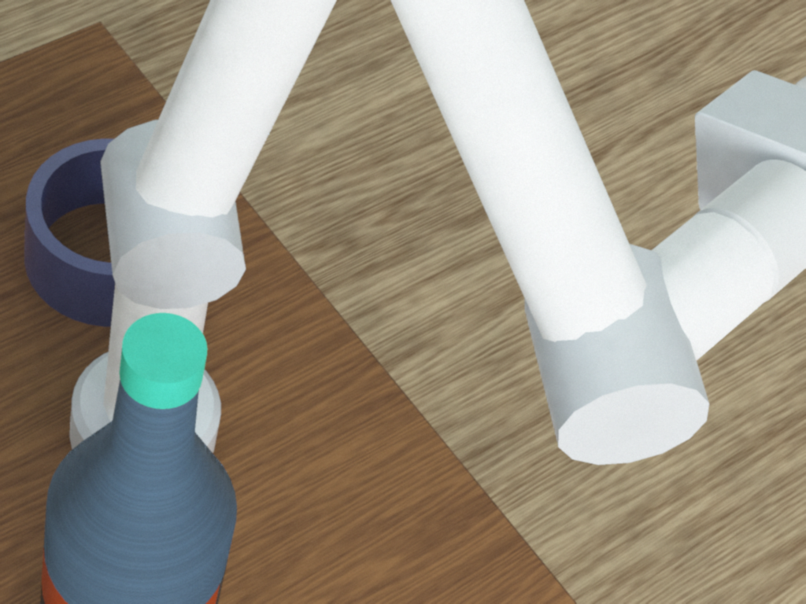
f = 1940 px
The nearer to the camera, of the surface at [348, 163] and the bottle at [143, 487], is the bottle at [143, 487].
Looking through the camera, the surface at [198, 316] is about 900 mm away.
Comparing how far the surface at [543, 267] and the surface at [639, 70] are from the camera, the nearer is the surface at [543, 267].
